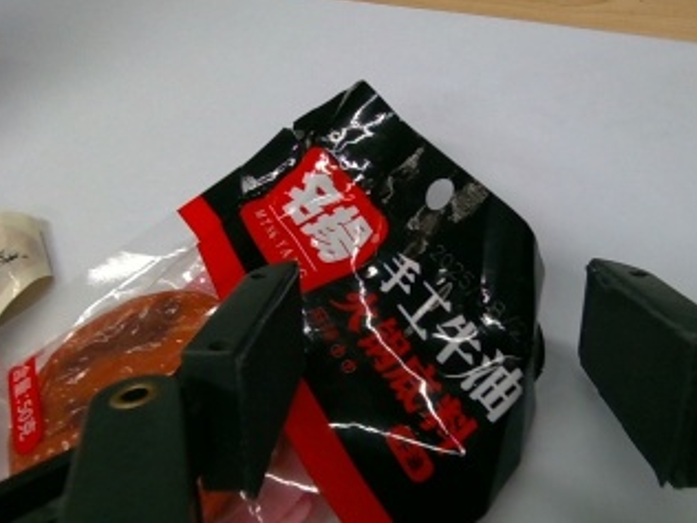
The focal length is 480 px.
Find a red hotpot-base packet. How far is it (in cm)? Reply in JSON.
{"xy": [351, 201], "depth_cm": 12.5}
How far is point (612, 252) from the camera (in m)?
0.13
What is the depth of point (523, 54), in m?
0.19
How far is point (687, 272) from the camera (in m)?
0.12
